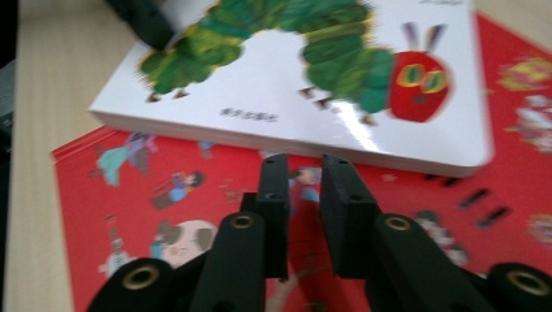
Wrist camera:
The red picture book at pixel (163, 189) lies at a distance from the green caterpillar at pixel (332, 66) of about 10 centimeters.
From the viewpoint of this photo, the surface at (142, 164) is 14 centimeters away.
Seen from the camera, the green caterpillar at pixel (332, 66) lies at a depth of 14 centimeters.
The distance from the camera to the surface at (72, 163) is 14 centimeters.
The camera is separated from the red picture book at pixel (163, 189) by 13 centimeters.
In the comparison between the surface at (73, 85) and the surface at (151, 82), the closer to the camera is the surface at (151, 82).
